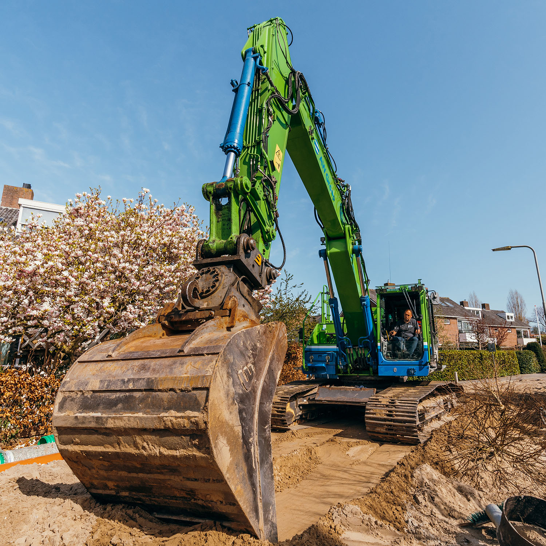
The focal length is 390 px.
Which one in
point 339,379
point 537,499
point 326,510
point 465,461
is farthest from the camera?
point 339,379

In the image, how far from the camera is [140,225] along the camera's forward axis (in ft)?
30.6

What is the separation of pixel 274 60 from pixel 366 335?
5.34 metres

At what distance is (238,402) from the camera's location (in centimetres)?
237

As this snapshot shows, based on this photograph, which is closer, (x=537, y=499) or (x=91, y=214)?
(x=537, y=499)

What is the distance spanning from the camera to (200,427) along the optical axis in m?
2.08

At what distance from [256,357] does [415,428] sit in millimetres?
4384

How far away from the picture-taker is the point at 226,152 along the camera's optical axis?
12.6ft

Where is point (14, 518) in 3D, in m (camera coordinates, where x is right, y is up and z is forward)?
(-1.93, -1.83, 2.89)

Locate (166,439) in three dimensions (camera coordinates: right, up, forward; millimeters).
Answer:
(-600, -940, 2174)

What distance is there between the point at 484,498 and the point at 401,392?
117 inches

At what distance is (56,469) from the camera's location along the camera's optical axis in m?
4.62

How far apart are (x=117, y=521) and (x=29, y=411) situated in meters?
5.16

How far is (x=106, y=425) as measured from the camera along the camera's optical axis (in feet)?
7.49

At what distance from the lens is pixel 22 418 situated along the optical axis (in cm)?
655

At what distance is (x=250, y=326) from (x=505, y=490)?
364 centimetres

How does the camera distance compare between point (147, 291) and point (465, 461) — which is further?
point (147, 291)

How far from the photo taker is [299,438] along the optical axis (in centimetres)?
671

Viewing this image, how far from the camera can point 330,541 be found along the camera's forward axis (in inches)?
116

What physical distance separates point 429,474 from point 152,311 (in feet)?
21.3

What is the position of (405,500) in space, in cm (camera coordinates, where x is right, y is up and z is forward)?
(130, -224, 380)

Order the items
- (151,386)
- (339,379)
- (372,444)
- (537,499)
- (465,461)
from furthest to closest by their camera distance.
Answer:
(339,379) → (372,444) → (465,461) → (537,499) → (151,386)

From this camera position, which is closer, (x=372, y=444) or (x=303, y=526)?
(x=303, y=526)
